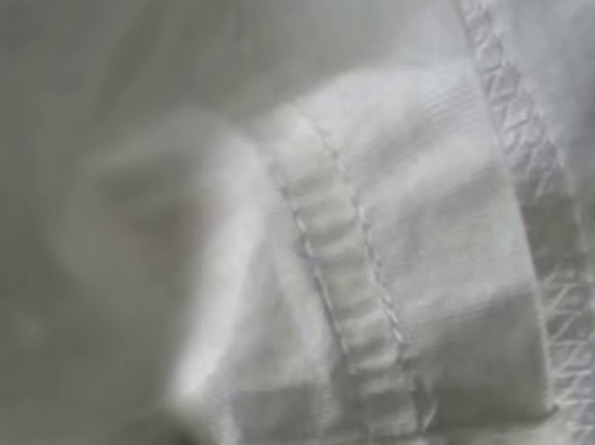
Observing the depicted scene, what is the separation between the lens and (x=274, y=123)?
0.08 metres

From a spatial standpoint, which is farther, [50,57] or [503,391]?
[503,391]

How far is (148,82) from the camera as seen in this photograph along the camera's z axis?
0.251ft

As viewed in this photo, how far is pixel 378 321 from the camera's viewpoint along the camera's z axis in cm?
9.1

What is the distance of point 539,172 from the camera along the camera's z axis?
83mm

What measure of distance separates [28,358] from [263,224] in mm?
35

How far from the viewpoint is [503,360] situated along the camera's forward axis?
0.09m

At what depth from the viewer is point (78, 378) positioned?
0.09m

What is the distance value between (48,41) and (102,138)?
1.2 centimetres

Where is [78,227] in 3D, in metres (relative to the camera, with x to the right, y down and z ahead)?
(-0.026, 0.000, 0.083)

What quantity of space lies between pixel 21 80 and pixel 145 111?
14mm

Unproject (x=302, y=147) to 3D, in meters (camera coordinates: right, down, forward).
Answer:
(0.000, -0.008, 0.082)

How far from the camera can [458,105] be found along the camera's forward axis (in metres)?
0.08

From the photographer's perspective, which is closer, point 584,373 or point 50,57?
point 50,57

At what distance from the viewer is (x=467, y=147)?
82 mm

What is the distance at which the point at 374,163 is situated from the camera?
0.273 ft

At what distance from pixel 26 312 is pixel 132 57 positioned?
0.113 feet

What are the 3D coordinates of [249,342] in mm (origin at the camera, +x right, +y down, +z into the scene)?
(-6, 15, 91)
